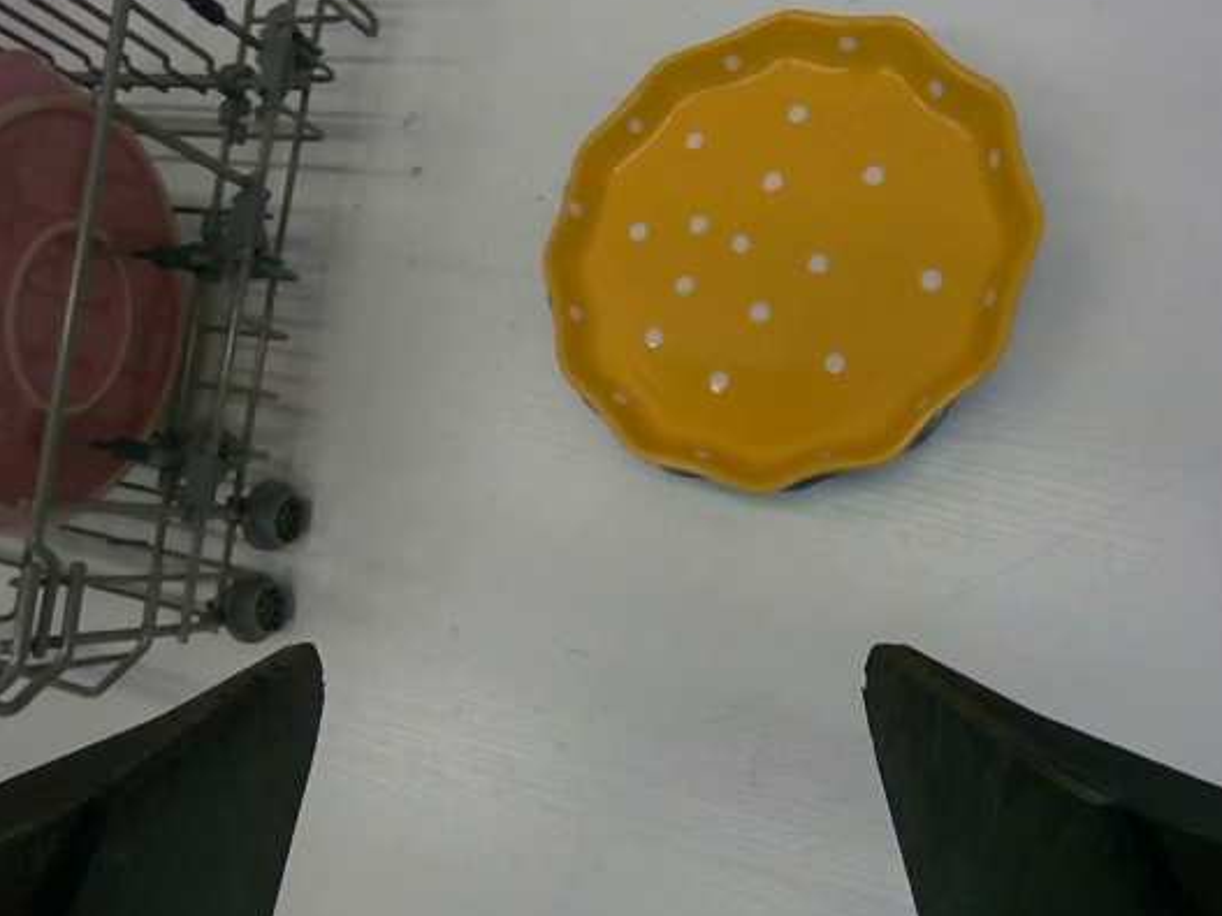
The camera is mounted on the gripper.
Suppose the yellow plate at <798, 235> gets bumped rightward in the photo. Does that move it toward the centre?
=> No.
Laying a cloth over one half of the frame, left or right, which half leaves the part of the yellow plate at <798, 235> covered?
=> Right.
